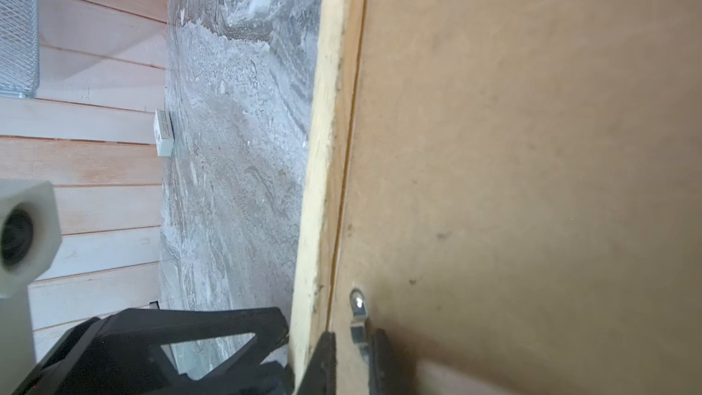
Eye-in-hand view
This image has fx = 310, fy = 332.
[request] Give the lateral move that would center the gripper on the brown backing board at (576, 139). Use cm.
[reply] 4.2 cm to the right.
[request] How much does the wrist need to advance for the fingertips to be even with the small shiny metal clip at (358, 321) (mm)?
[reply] Roughly 10 mm.
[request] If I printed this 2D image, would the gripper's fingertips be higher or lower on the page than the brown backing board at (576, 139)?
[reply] Lower.
